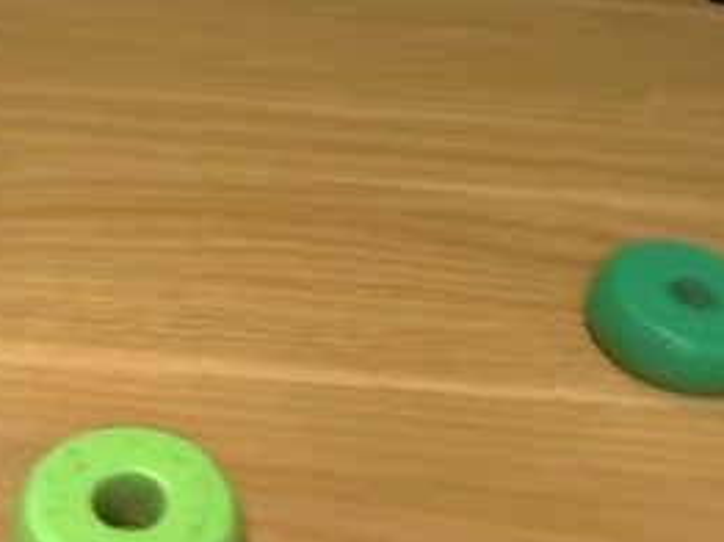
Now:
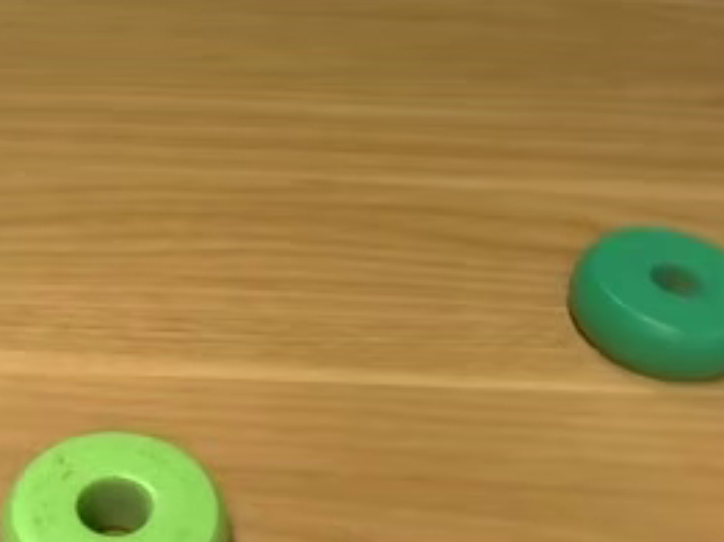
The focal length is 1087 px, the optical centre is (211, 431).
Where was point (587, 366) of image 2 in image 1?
[602, 376]
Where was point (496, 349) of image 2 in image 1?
[511, 357]
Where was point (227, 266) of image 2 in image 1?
[245, 265]
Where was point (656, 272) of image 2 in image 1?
[673, 285]
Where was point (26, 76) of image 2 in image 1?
[48, 67]
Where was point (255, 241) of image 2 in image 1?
[273, 241]
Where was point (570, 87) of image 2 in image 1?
[591, 97]
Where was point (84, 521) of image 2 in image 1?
[98, 515]
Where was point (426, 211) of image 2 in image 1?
[445, 216]
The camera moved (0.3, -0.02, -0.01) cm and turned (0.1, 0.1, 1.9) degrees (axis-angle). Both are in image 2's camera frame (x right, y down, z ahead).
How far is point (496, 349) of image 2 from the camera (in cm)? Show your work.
In image 1: (511, 357)
Lens distortion: small
Corrected for the turn = (511, 357) rotated by (-0.1, -0.1, -1.9) degrees = (506, 349)
Shift in x = 506 − 496 = 10 px
Pixels from centre = 506 − 211 = 295 px
Depth = (focal length × move right − pixels from centre × move ahead) ÷ shift = (1087 × 0.3 − 295 × (-0.01)) ÷ 10 = (326.1 − (-2.95)) ÷ 10 = 329.05 ÷ 10 = 32.9 cm
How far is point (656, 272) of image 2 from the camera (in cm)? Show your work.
In image 1: (673, 285)
Lens distortion: small
Corrected for the turn = (673, 285) rotated by (-0.1, -0.1, -1.9) degrees = (666, 272)
Shift in x = 666 − 656 = 10 px
Pixels from centre = 666 − 211 = 455 px
Depth = (focal length × move right − pixels from centre × move ahead) ÷ shift = (1087 × 0.3 − 455 × (-0.01)) ÷ 10 = (326.1 − (-4.55)) ÷ 10 = 330.65 ÷ 10 = 33.1 cm
